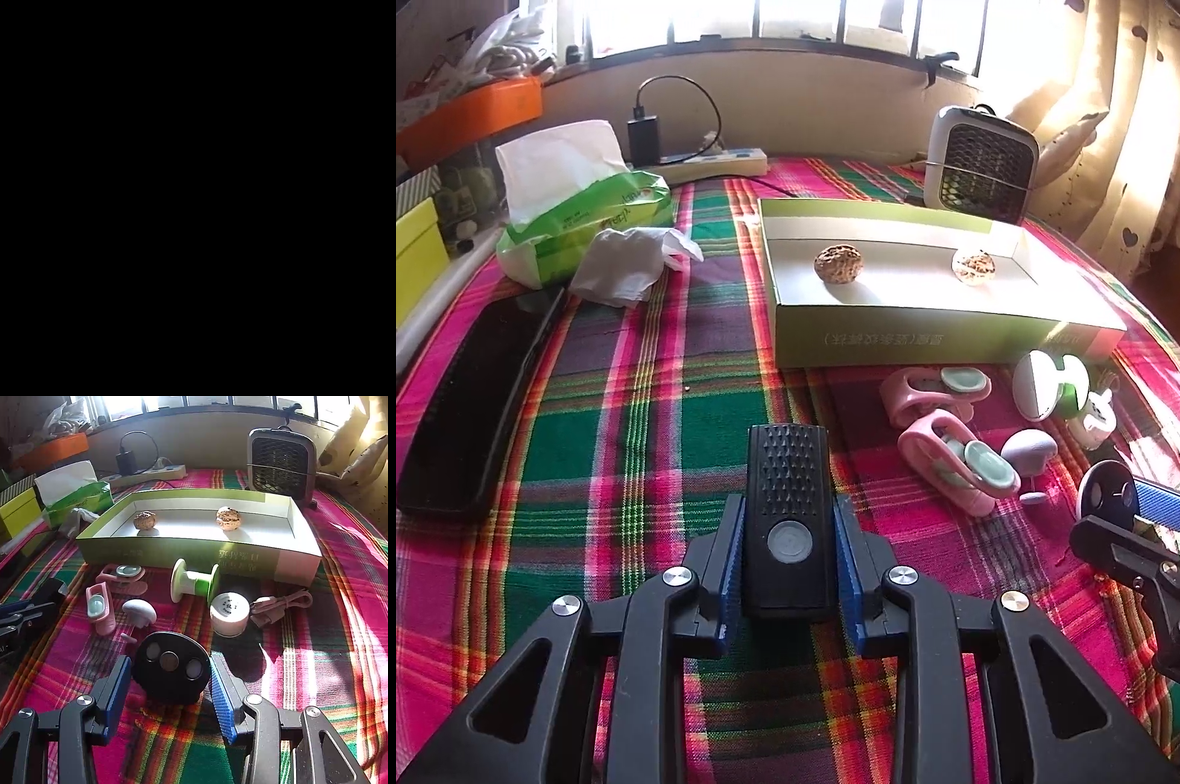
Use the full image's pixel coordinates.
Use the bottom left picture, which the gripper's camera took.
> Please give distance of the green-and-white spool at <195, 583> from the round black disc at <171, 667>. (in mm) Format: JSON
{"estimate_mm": 62}
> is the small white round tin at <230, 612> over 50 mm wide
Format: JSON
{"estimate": false}
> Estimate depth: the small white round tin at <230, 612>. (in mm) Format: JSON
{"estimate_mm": 129}
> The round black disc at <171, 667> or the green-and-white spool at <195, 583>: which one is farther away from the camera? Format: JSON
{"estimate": "green-and-white spool"}
